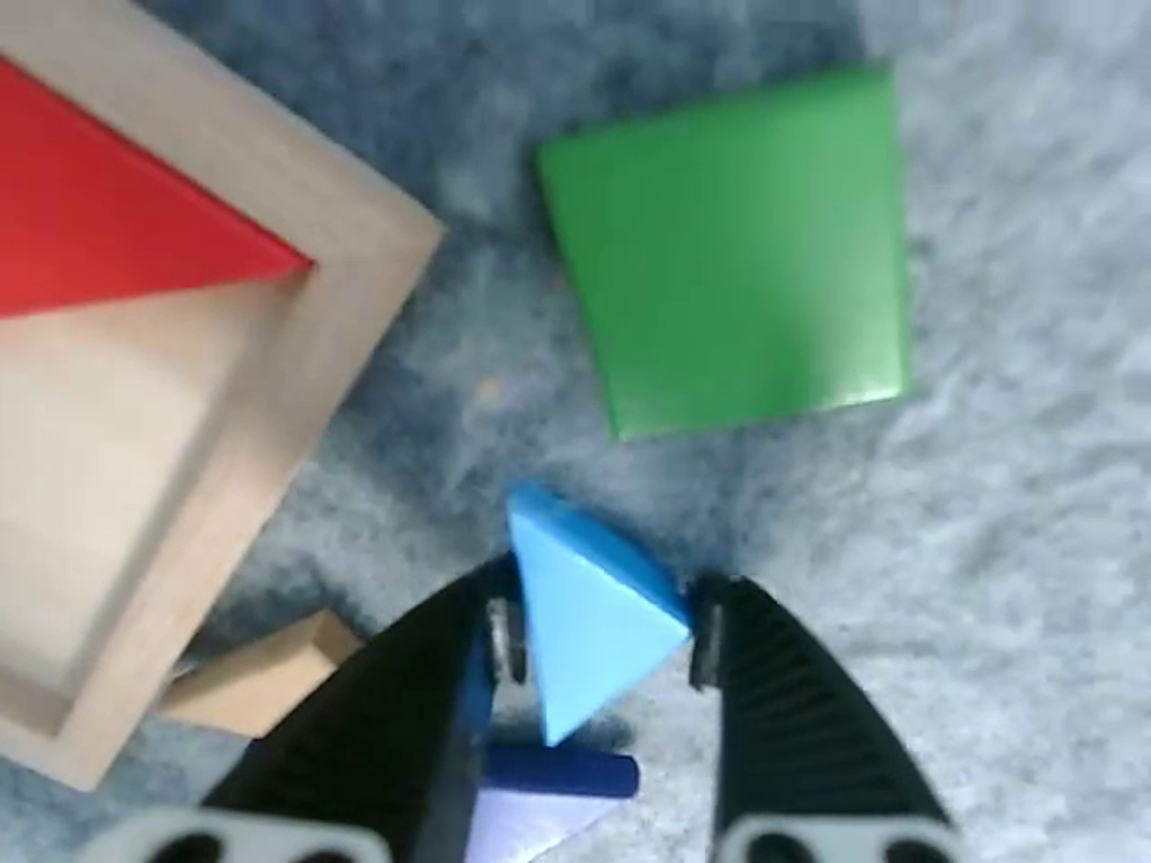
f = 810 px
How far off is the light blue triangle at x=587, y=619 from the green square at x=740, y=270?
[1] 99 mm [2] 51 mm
2
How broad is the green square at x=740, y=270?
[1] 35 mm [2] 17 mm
1
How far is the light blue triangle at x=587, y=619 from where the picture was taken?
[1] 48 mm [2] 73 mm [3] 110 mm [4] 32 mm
3
